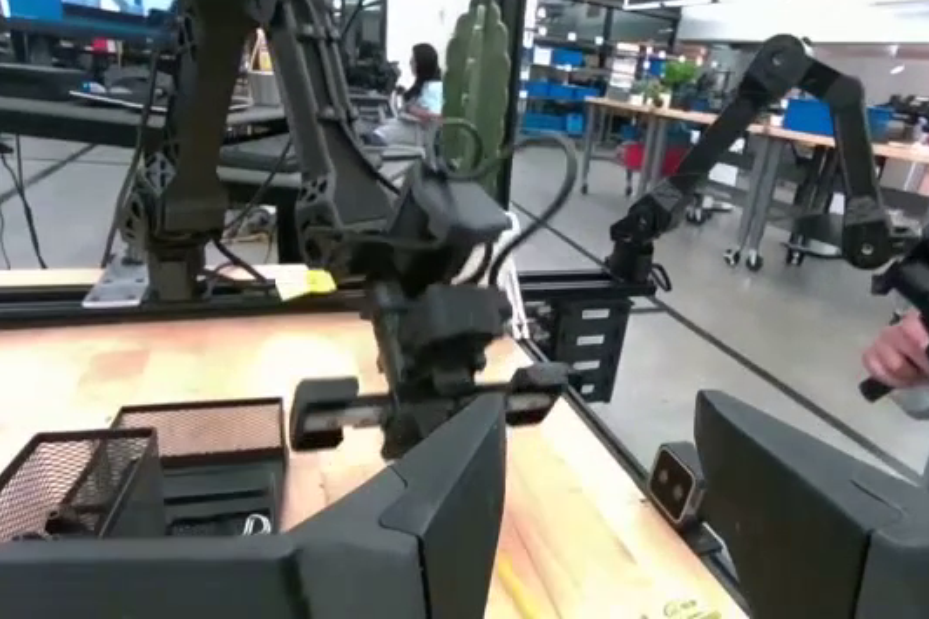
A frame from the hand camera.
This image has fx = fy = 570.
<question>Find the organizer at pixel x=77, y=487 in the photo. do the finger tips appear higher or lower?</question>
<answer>higher</answer>
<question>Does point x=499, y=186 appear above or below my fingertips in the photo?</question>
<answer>above</answer>
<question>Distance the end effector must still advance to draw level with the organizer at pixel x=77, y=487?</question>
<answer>13.5 cm</answer>
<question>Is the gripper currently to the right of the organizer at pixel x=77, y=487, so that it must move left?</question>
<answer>yes</answer>
